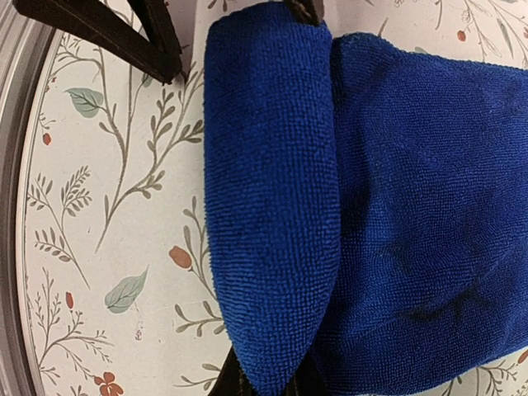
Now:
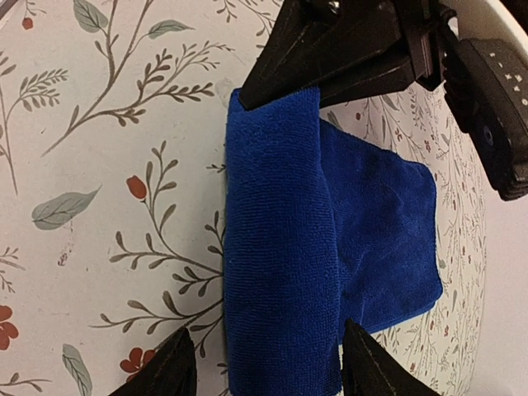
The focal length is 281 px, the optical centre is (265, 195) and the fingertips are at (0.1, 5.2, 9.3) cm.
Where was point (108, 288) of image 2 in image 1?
[181, 354]
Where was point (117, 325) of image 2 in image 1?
[197, 384]
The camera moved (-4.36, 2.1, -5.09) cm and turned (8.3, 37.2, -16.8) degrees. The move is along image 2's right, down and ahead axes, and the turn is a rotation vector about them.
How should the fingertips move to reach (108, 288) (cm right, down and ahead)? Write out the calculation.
Same point in image 1: (181, 354)
Lens distortion: noticeable, but triangulation still works here
With the camera's turn undone = (181, 354) rotated by (-8.3, -37.2, 16.8) degrees = (-289, 473)
Parallax in x = -289 - 108 = -397 px
Pixels from centre = -289 - 265 = -554 px
Depth = (focal length * move right - pixels from centre * move ahead) / parallax = (281 * (-4.36) - (-554) * (-5.09)) / (-397) = (-1225.16 - 2819.86) / (-397) = -4045.02 / (-397) = 10.2 cm
Right of the camera ~ -6.6 cm
Down from the camera ~ 3.9 cm
From the fingertips = (right, down, depth) - fingertips = (-6.6, 3.9, 10.2) - (0.1, 5.2, 9.3) = (-6.7, -1.3, 0.9) cm
Would the fingertips close on that exact spot? no
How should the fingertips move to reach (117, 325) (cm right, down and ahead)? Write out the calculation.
Same point in image 1: (197, 384)
Lens distortion: noticeable, but triangulation still works here
With the camera's turn undone = (197, 384) rotated by (-8.3, -37.2, 16.8) degrees = (-268, 535)
Parallax in x = -268 - 117 = -385 px
Pixels from centre = -268 - 265 = -533 px
Depth = (focal length * move right - pixels from centre * move ahead) / parallax = (281 * (-4.36) - (-533) * (-5.09)) / (-385) = (-1225.16 - 2712.97) / (-385) = -3938.13 / (-385) = 10.2 cm
Right of the camera ~ -6.4 cm
Down from the camera ~ 5.6 cm
From the fingertips = (right, down, depth) - fingertips = (-6.4, 5.6, 10.2) - (0.1, 5.2, 9.3) = (-6.5, 0.4, 0.9) cm
Would the fingertips close on that exact spot? no
